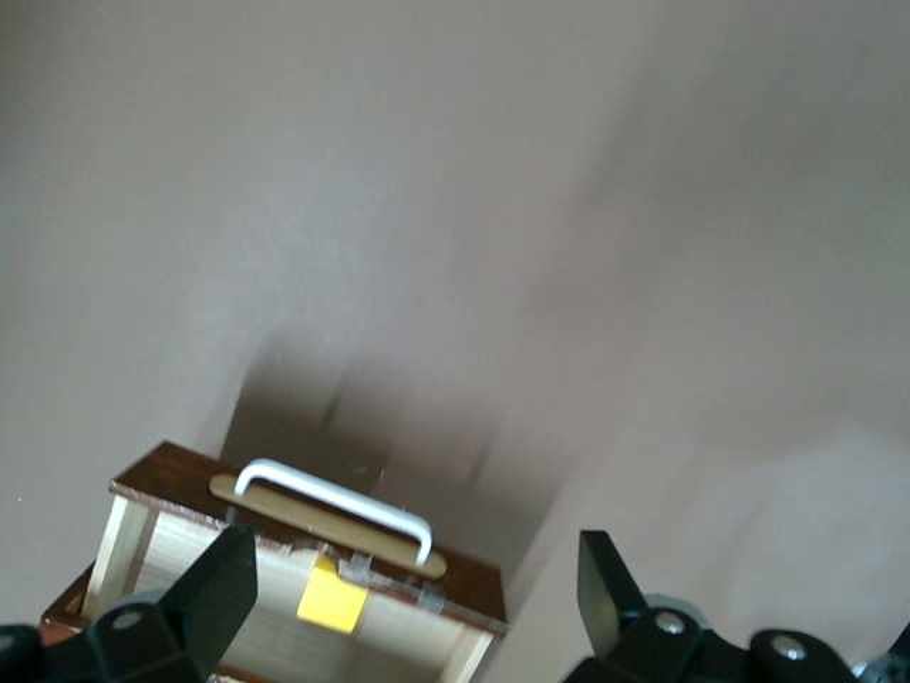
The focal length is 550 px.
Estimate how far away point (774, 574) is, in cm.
62.5
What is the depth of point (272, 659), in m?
0.522
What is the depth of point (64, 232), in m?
0.541
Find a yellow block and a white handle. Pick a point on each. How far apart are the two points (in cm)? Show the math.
Yellow block: at (333, 601), depth ≈ 45.0 cm
White handle: at (302, 483), depth ≈ 44.0 cm
Offset in the image plane ≈ 10.3 cm
Depth offset = 45.0 - 44.0 = 1.0 cm
Straight-line distance = √(offset in the image plane² + depth offset²) = √(10.3² + 1.0²) = 10.3 cm
